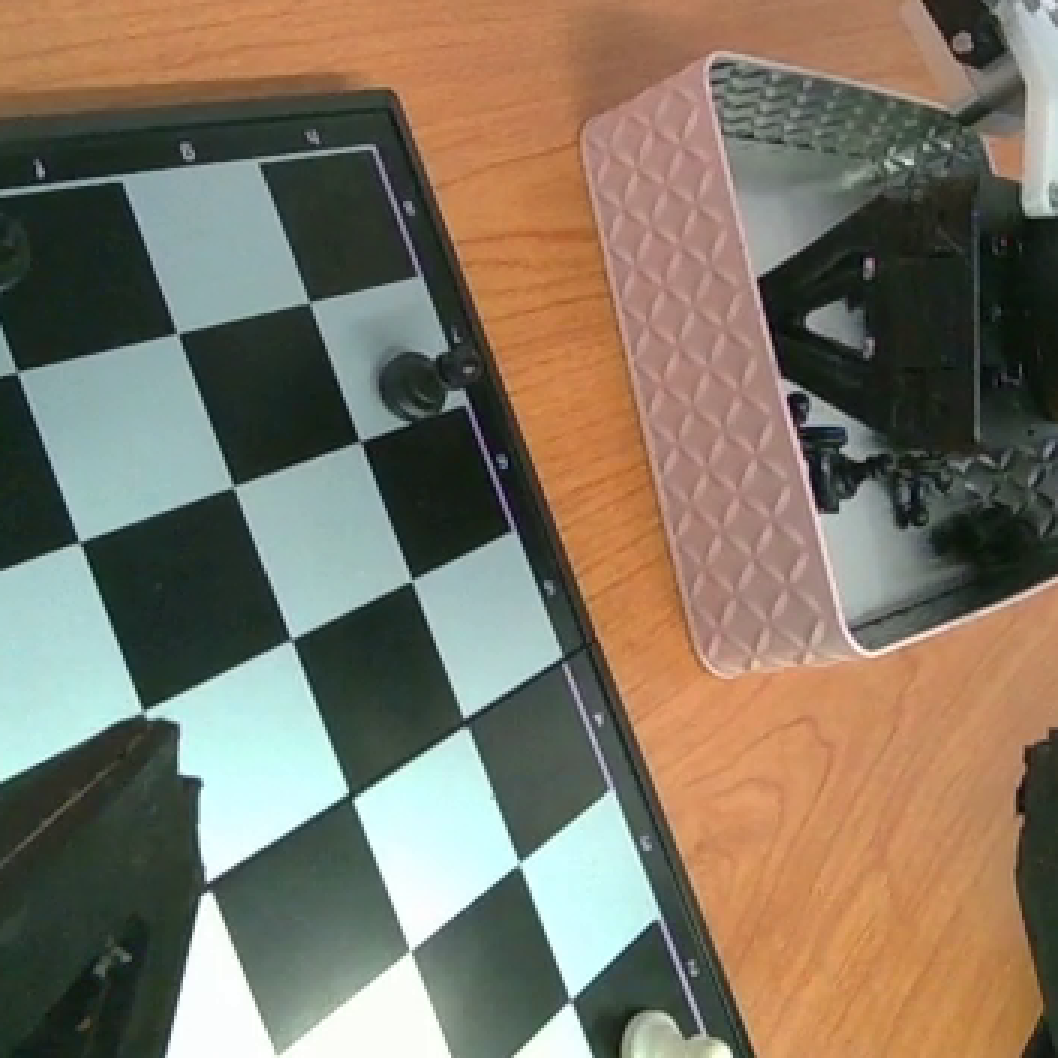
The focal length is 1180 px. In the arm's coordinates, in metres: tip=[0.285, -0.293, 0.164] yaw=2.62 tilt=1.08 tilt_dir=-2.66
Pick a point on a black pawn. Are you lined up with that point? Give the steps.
Black pawn: pixel (413, 383)
Where the gripper would land, going straight down: (12, 835)
Offset right in the picture ≈ 0.065 m
Offset up in the picture ≈ 0.094 m
Picture right, in the arm's axes = (cos(yaw), sin(yaw)) = (cos(2.62), sin(2.62)) = (-0.867, 0.498)
Picture up, in the arm's axes = (-sin(yaw), cos(yaw)) = (-0.498, -0.867)
Move = offset right · picture right + offset up · picture up = 0.065 · (-0.867, 0.498) + 0.094 · (-0.498, -0.867) = (-0.103, -0.049) m
New position = tip + move = (0.285, -0.293) + (-0.103, -0.049) = (0.182, -0.342) m
Length of the move = √((-0.103)² + (-0.049)²) = 0.114 m
Lined up (within 0.02 m)? 0.114 ≥ 0.02, so no
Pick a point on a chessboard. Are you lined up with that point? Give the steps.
Chessboard: pixel (160, 503)
Where the gripper would land, going straight down: (12, 835)
Offset right in the picture ≈ 0.015 m
Offset up in the picture ≈ 0.057 m
Picture right, in the arm's axes = (cos(yaw), sin(yaw)) = (cos(2.62), sin(2.62)) = (-0.867, 0.498)
Picture up, in the arm's axes = (-sin(yaw), cos(yaw)) = (-0.498, -0.867)
Move = offset right · picture right + offset up · picture up = 0.015 · (-0.867, 0.498) + 0.057 · (-0.498, -0.867) = (-0.041, -0.042) m
New position = tip + move = (0.285, -0.293) + (-0.041, -0.042) = (0.244, -0.335) m
Length of the move = √((-0.041)² + (-0.042)²) = 0.059 m
Lined up (within 0.02 m)? 0.059 ≥ 0.02, so no
